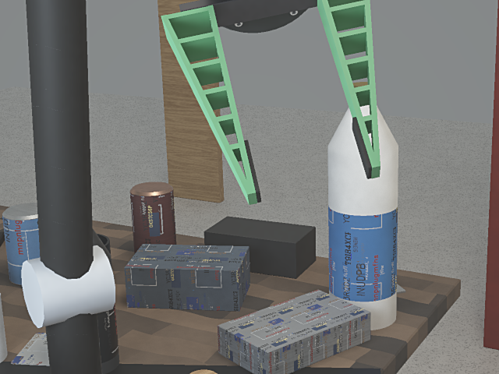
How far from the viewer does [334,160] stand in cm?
113.2

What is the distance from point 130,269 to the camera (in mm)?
1249

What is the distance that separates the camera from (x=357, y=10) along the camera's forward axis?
1.710 feet

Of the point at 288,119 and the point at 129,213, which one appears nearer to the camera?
the point at 129,213

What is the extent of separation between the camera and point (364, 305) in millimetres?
1163

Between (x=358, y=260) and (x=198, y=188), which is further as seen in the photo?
(x=198, y=188)

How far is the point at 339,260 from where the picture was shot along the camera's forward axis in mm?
1161

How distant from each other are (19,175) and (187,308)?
11.505ft

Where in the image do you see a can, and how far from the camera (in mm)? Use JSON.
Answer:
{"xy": [153, 214], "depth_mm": 1378}

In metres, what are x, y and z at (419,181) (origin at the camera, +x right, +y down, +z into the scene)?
(0.785, -0.023, 4.245)

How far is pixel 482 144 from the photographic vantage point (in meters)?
4.880

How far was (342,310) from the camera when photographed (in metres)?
1.138

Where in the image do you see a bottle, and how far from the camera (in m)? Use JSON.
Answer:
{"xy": [363, 222], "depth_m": 1.131}

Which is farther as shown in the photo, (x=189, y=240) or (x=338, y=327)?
(x=189, y=240)

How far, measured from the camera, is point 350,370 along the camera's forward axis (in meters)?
1.068

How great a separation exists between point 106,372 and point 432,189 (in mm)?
3203

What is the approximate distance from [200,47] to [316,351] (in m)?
0.635

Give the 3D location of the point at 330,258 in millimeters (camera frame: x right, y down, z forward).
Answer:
(105, 92, 1179)

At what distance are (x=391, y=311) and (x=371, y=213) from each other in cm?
14.1
